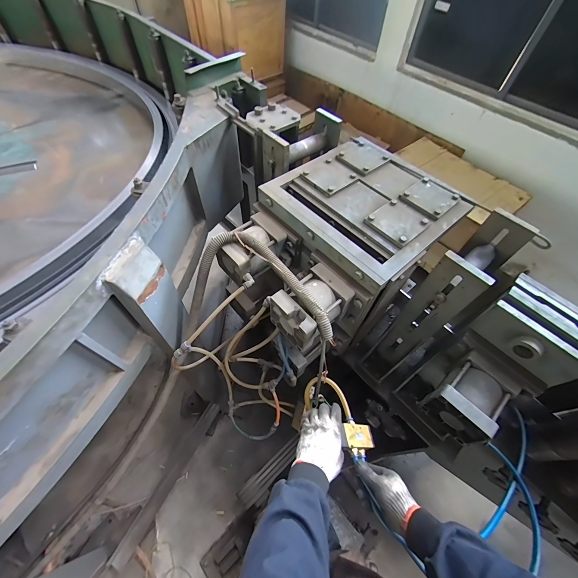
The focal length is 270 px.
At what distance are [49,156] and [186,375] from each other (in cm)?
125.6

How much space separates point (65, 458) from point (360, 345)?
944 mm

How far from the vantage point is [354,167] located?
855 mm

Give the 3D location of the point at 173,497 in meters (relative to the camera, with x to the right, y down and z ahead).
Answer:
(-0.545, 0.982, 1.295)

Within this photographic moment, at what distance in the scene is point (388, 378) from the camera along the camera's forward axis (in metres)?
0.998

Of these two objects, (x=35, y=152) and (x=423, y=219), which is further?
(x=35, y=152)

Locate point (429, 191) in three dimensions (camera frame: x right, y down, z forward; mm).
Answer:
(400, -278, 782)

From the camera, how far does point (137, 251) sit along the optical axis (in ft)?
2.240

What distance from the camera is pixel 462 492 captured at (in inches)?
47.96

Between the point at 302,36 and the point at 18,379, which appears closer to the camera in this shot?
the point at 18,379

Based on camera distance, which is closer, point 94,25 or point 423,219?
point 423,219

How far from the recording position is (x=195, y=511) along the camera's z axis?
1.277m

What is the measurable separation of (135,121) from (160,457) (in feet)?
6.080

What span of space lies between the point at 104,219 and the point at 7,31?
1702 mm

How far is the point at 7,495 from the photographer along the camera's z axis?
0.617 meters

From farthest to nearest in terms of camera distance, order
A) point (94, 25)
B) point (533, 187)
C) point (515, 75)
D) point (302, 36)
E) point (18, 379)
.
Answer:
point (302, 36), point (94, 25), point (533, 187), point (515, 75), point (18, 379)

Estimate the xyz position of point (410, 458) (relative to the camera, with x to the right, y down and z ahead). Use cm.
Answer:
(59.1, 82.5, 133.4)

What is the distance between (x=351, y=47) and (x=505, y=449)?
80.22 inches

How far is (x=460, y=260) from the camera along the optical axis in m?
0.628

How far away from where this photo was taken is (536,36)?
80.4 centimetres

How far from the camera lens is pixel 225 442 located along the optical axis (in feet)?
4.687

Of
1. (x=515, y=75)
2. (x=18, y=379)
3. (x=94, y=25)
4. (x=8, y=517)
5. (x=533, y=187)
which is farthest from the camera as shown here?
(x=94, y=25)

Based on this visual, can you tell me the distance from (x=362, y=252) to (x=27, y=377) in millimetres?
756
